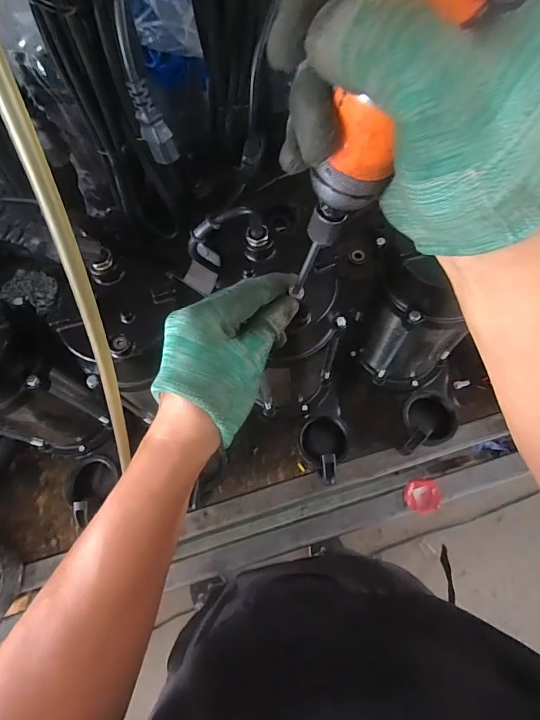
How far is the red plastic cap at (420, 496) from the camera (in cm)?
63.5
